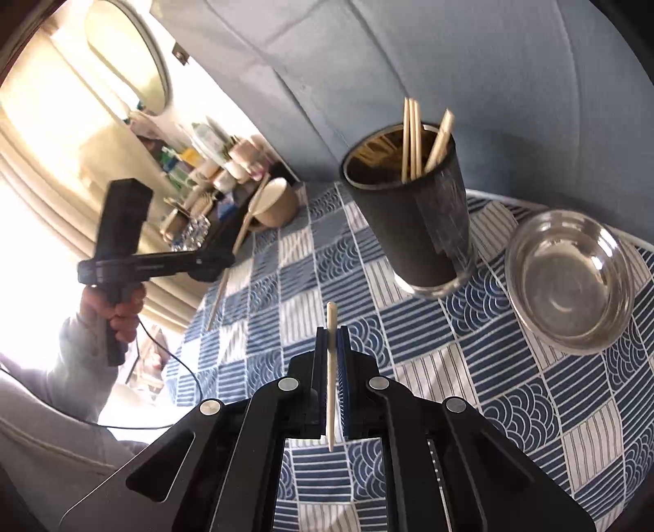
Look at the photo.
### Which sits in front relative to the camera, point (311, 319) or the cluttered shelf located at (204, 172)?
Point (311, 319) sits closer.

### between point (407, 383) and point (214, 384) which is further from camera
The farther one is point (214, 384).

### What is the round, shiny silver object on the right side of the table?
It is a shallow metal bowl.

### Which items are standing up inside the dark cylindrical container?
Thin wooden sticks

### How far off is point (407, 383) from point (366, 415)?
Best guess: 19.5 cm.

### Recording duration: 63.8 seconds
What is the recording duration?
63.8 seconds

### Distance of the blue patterned tablecloth located at (469, 385) relative to the cluttered shelf located at (204, 172)?
It comes to 85.7 cm.

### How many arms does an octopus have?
Eight arms

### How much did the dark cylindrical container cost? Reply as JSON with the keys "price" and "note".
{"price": null, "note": "The photo can't show what the container cost."}

